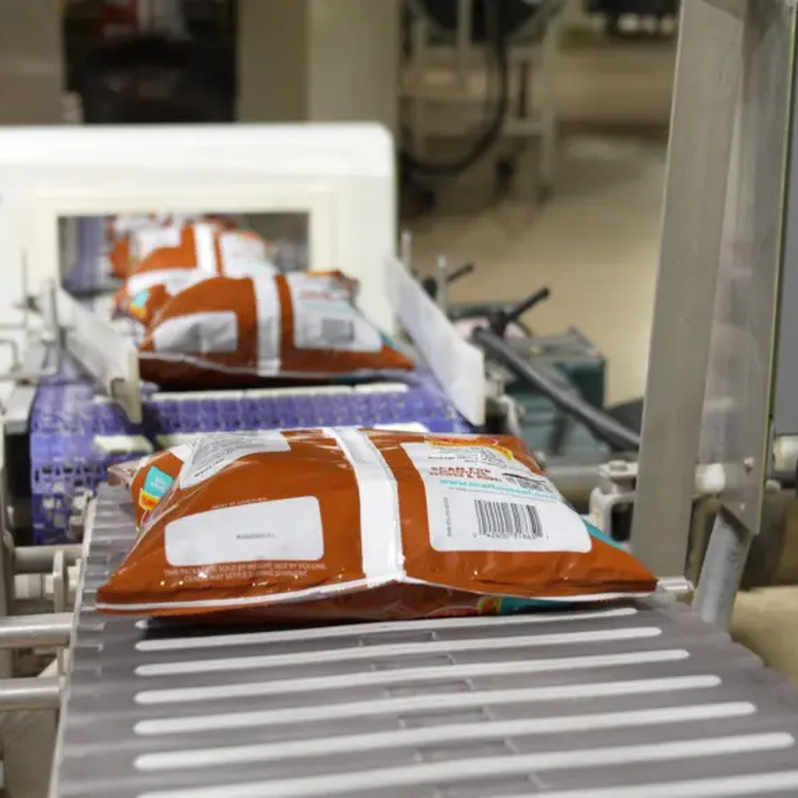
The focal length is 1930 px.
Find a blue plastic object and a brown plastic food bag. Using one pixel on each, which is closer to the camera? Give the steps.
Blue plastic object: pixel (190, 412), depth ≈ 138.7 cm
Brown plastic food bag: pixel (356, 531), depth ≈ 101.3 cm
Comparison: 101.3 < 138.7
Answer: brown plastic food bag
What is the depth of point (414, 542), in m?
1.011
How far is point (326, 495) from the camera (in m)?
1.027
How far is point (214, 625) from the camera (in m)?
1.003
